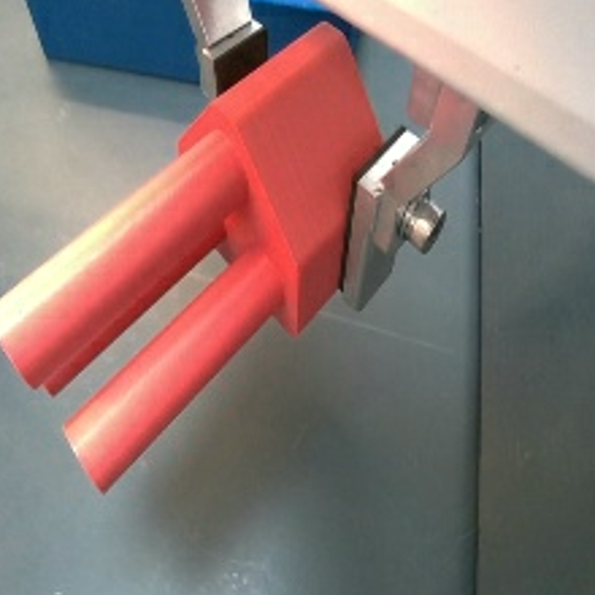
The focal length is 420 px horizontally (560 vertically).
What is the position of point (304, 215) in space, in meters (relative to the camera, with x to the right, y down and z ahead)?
(0.002, -0.017, 0.117)

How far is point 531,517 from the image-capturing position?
0.471ft

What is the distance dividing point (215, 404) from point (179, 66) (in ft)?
0.629

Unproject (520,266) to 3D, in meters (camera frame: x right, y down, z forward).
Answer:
(0.101, -0.011, 0.194)

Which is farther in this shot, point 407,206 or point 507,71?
point 407,206

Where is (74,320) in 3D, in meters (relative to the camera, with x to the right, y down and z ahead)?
(-0.053, 0.004, 0.098)

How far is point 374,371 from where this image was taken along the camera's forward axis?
0.636 feet

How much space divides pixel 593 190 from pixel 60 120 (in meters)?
0.304

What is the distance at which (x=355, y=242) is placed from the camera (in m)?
0.123

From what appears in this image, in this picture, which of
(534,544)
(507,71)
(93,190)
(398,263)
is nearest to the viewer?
(507,71)

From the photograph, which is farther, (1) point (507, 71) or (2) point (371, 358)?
(2) point (371, 358)

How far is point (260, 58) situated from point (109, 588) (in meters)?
0.154

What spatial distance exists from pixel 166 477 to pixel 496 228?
0.180m

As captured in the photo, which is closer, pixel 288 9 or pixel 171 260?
pixel 171 260

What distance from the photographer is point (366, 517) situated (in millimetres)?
164

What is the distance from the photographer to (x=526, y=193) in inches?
8.36

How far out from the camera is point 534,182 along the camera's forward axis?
21.1 cm

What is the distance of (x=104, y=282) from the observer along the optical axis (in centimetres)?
10.1

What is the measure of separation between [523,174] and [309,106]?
0.150 meters

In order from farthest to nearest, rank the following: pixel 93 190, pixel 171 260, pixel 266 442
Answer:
pixel 93 190 > pixel 266 442 > pixel 171 260

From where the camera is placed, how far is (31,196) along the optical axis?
242 mm

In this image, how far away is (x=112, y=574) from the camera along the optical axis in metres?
0.152

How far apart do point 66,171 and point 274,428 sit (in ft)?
0.593
